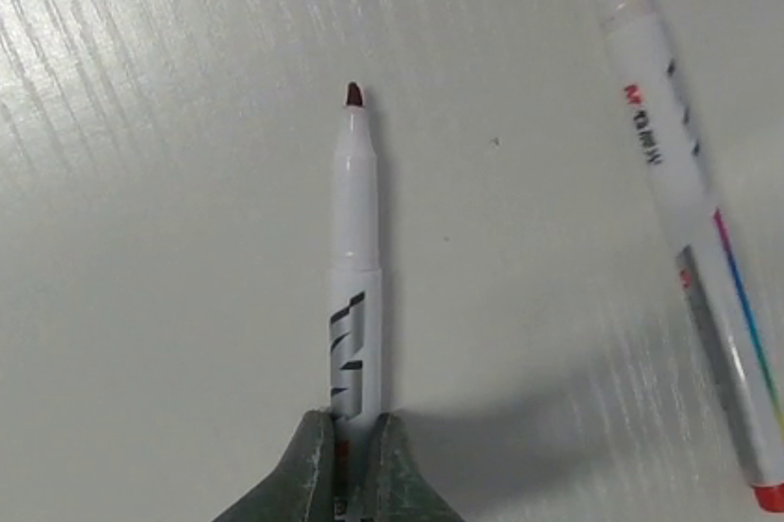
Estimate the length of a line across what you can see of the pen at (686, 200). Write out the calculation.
Physical size ≈ 1.1 cm
Endpoints: (659, 210), (714, 192)
Size in pixels = √((714 - 659)² + (210 - 192)²) = 58 px
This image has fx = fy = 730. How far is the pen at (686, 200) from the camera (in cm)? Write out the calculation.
Distance from the camera = focal length × physical size / size in pixels = 730 × 1.1 / 58 = 13.8 cm
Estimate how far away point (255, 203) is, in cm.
13.6
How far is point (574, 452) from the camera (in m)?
0.149
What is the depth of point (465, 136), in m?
0.132
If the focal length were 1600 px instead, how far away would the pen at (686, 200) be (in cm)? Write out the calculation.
Distance from the camera = focal length × physical size / size in pixels = 1600 × 1.1 / 58 = 30.3 cm
